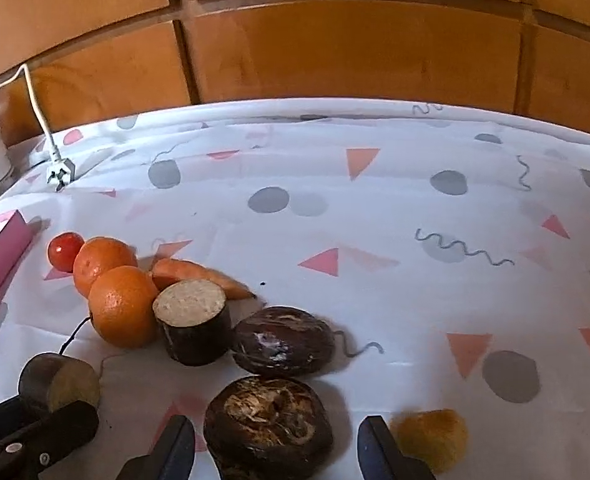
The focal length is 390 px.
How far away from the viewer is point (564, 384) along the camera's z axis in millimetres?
141

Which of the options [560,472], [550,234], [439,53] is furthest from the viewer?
[439,53]

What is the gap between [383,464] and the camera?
0.084 m

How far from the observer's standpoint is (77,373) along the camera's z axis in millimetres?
138

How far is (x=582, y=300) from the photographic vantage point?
185mm

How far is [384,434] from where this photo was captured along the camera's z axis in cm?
9.8

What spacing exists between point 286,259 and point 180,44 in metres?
0.339

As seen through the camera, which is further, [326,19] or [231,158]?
[326,19]

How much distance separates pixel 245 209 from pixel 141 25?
31.7 cm

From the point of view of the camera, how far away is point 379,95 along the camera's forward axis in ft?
1.362

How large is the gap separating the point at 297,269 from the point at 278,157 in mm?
118

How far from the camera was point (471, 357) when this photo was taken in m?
0.160

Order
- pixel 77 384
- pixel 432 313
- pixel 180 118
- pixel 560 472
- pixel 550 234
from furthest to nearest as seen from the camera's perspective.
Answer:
pixel 180 118, pixel 550 234, pixel 432 313, pixel 77 384, pixel 560 472

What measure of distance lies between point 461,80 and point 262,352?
1.278 feet

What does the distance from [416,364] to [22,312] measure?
234 millimetres

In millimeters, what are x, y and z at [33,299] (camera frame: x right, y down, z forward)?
(-172, 31, 209)

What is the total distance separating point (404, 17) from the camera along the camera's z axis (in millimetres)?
359

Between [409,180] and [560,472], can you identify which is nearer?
[560,472]

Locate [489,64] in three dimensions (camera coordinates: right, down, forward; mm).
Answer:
(217, -210, 366)

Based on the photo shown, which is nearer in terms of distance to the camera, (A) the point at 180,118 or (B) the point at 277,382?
(B) the point at 277,382

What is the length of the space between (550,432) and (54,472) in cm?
21.7

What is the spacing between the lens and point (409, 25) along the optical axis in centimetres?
36.3

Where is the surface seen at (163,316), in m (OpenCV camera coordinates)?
(-0.058, 0.033, 0.161)
